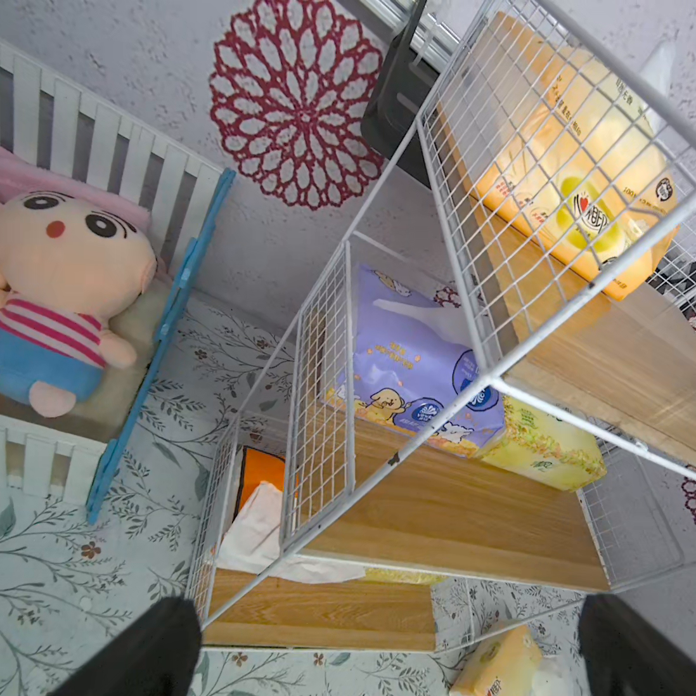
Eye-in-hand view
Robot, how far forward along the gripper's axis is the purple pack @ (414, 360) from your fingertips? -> 204 millimetres
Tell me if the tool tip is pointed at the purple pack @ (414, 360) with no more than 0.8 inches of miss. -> no
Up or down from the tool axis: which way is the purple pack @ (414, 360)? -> down
